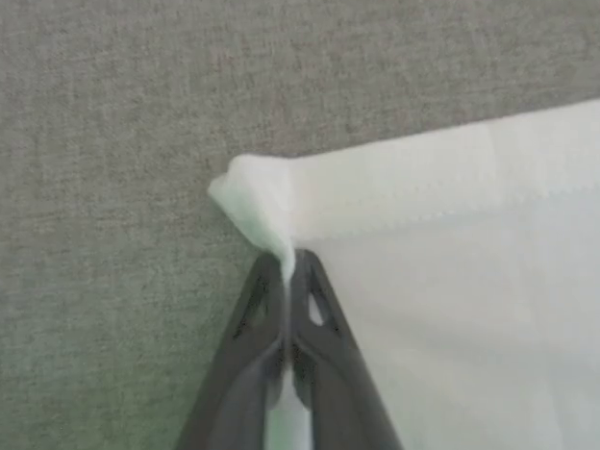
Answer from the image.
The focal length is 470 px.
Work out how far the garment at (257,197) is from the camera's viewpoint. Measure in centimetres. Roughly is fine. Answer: The depth is 10 cm.
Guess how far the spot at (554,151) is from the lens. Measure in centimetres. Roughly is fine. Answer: 10 cm from the camera.
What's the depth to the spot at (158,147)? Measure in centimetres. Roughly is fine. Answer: Looks like 10 cm.
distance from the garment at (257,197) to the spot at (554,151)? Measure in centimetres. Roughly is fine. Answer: My estimate is 6 cm.
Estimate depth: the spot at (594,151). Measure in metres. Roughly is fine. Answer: Maybe 0.10 m.
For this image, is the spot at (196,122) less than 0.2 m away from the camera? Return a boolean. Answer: true
